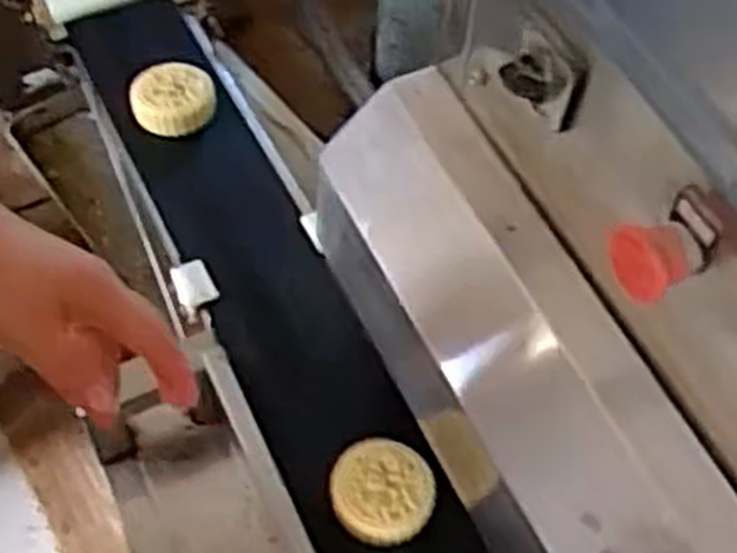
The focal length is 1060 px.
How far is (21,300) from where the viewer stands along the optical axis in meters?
0.50

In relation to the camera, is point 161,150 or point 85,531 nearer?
point 161,150

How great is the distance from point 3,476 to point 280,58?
96.2 centimetres

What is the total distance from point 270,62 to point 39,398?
0.83 m

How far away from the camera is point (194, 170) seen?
0.95 meters

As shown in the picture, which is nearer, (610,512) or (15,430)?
(610,512)

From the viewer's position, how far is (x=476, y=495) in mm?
717

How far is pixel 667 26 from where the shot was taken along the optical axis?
0.45 m

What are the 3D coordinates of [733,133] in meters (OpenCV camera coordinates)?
(0.150, -0.059, 0.437)

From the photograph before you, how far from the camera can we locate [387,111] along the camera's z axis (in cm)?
67.1

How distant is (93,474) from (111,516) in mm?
64

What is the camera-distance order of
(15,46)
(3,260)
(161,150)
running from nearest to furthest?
(3,260) → (161,150) → (15,46)

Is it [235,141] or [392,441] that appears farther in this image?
[235,141]

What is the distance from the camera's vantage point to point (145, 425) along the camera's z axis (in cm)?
88.1

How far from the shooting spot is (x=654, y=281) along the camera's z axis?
49.2 centimetres

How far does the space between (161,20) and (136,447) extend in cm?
43.8

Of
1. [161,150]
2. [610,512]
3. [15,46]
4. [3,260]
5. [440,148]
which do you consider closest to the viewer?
[3,260]

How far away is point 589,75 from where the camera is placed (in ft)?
1.81

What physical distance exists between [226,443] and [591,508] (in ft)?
1.40

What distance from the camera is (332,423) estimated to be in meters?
0.84

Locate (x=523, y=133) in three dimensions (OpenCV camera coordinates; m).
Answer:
(0.090, -0.083, 0.614)

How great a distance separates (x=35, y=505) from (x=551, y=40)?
3.765 feet

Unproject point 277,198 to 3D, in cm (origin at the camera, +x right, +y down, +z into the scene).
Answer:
(-7.8, -6.7, 90.7)
